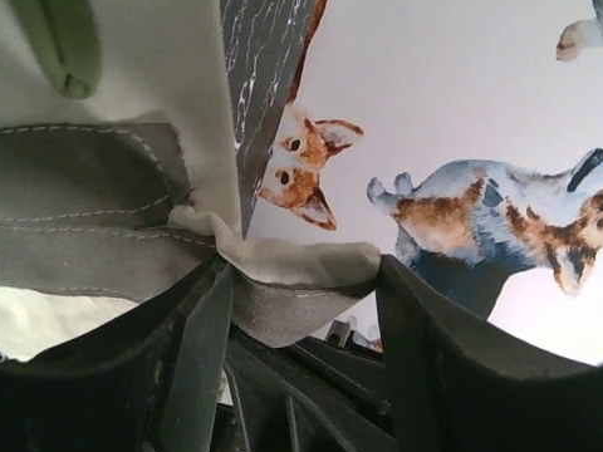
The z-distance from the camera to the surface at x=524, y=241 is 23.7 inches.
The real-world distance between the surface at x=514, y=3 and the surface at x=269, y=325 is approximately 22.3 inches.
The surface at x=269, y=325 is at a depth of 5.9 inches.
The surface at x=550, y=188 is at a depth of 23.0 inches.
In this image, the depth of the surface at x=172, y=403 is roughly 3.4 inches.
